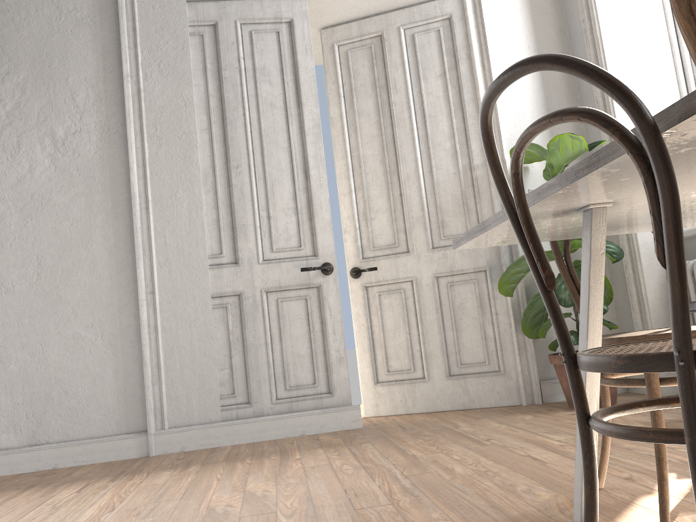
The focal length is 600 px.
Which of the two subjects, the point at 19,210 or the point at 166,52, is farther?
the point at 166,52

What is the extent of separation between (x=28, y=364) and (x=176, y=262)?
1.01 metres

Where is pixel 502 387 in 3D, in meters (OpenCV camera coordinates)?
(0.99, 0.77, 3.85)

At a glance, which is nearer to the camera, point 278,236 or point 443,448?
point 443,448

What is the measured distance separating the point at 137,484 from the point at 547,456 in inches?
68.6

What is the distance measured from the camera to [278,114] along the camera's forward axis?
3.91 meters

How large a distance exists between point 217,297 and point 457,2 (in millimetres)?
2582

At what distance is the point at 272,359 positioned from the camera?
3.68 metres

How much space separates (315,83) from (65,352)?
226 cm

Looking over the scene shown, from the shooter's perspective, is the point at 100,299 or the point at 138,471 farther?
the point at 100,299

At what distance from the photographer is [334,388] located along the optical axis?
3688 millimetres

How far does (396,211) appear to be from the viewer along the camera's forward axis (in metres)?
4.16

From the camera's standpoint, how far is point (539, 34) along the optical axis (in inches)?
164

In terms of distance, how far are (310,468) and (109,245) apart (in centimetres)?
192

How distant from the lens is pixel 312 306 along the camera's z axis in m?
3.76

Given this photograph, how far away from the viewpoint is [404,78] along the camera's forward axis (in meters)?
4.21

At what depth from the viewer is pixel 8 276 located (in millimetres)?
3526

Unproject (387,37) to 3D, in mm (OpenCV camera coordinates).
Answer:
(277, -1627, 4279)

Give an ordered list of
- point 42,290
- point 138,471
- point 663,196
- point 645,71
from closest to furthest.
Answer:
point 663,196 → point 138,471 → point 42,290 → point 645,71

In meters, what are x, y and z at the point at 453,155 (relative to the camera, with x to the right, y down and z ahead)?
(0.71, -0.75, 4.09)

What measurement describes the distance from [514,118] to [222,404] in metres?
2.65

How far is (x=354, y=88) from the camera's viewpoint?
14.2 feet

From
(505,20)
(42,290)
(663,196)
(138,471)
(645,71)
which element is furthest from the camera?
(505,20)
